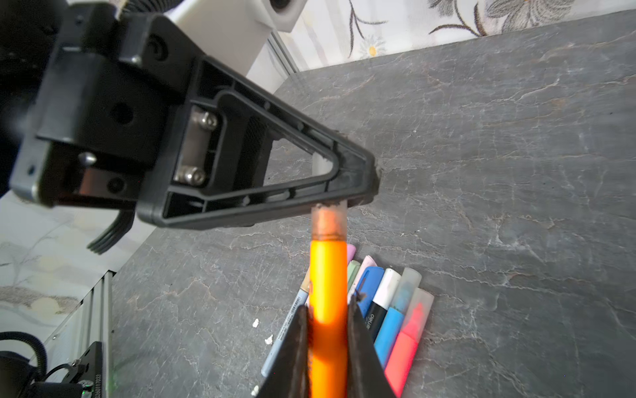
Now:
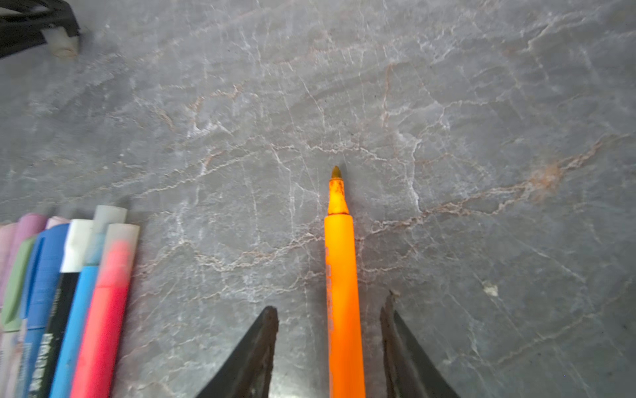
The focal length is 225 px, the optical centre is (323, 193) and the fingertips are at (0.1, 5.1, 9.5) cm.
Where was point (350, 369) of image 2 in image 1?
out of view
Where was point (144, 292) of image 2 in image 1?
[429, 357]
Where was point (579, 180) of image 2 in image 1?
out of view
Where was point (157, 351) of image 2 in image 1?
out of view
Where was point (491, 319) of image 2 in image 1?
out of view
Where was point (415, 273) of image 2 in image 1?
out of view
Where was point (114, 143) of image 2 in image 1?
[412, 218]
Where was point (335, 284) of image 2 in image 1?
out of view
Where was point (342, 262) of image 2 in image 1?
out of view
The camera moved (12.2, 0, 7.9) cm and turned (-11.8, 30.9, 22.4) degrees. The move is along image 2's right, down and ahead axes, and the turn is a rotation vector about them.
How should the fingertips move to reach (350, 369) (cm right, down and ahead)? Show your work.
In image 1: out of view, so can't triangulate
Estimated depth ≈ 9.6 cm
Right of the camera ≈ 1.2 cm
Down from the camera ≈ 7.1 cm
Offset = (right, down, depth) - fingertips = (1.2, 7.1, 9.6) - (0.1, 5.1, 9.5) = (1.1, 2.0, 0.1) cm
Would the fingertips close on that exact spot? no
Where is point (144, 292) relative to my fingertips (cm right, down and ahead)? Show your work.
In image 1: (429, 357)
Lens distortion: small
Without the rotation = (429, 357) rotated by (11.8, -30.9, -22.4) degrees = (333, 260)
Parallax in x = 333 - 144 = 189 px
Pixels from centre = 333 - 323 = 10 px
Depth = (focal length × move right - pixels from centre × move ahead) / parallax = (225 × 12.2 - 10 × 7.9) / 189 = (2745 - 79) / 189 = 2666 / 189 = 14.1 cm
Right of the camera ≈ -11.3 cm
Down from the camera ≈ 5.8 cm
Offset = (right, down, depth) - fingertips = (-11.3, 5.8, 14.1) - (0.1, 5.1, 9.5) = (-11.4, 0.7, 4.6) cm
Would the fingertips close on that exact spot? no
